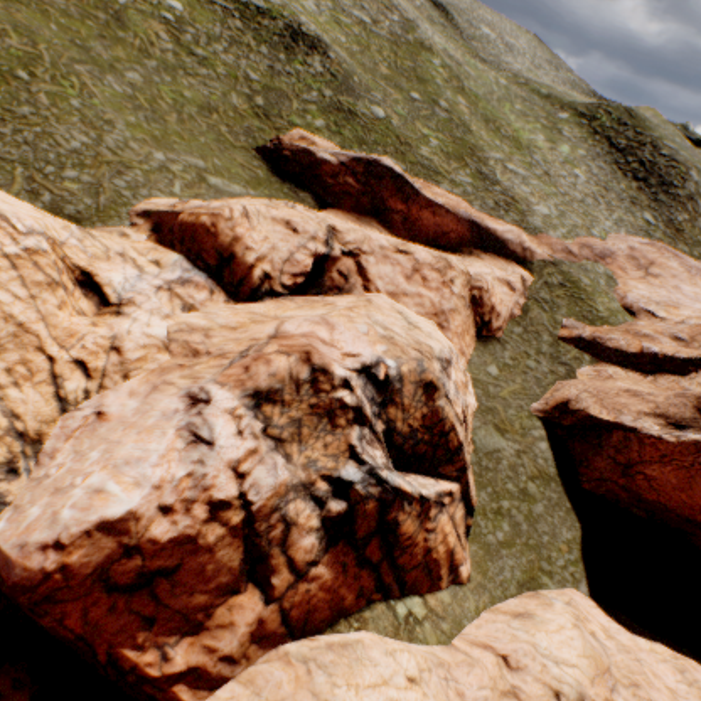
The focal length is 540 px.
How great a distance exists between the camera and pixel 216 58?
1486 inches

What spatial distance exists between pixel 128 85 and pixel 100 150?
6985 mm

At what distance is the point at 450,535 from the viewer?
18.1 m

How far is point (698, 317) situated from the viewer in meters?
35.2

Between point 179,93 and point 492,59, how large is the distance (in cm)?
5090

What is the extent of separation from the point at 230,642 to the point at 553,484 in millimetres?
16735

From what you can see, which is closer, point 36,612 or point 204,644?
point 36,612

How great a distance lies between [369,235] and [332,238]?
218 centimetres

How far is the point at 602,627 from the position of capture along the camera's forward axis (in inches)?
726

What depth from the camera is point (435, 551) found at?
1757 centimetres

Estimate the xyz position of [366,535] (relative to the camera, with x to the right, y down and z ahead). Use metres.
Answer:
(0.49, 5.53, 15.46)

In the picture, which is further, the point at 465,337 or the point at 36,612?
the point at 465,337

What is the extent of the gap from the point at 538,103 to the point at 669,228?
64.4 feet

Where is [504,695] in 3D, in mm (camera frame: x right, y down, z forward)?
(4486, 10016, 14303)

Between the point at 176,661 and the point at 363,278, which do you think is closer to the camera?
the point at 176,661

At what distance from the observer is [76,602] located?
11.9 m

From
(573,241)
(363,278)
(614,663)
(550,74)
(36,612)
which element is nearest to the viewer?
(36,612)

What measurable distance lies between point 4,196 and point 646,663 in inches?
1060

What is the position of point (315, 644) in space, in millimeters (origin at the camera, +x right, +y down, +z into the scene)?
(-948, 8119, 13994)

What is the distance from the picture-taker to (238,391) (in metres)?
16.3

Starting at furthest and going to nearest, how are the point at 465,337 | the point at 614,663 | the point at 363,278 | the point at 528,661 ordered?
the point at 465,337 → the point at 363,278 → the point at 614,663 → the point at 528,661

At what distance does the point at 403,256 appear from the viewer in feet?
91.1

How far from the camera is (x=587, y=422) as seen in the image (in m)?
25.6
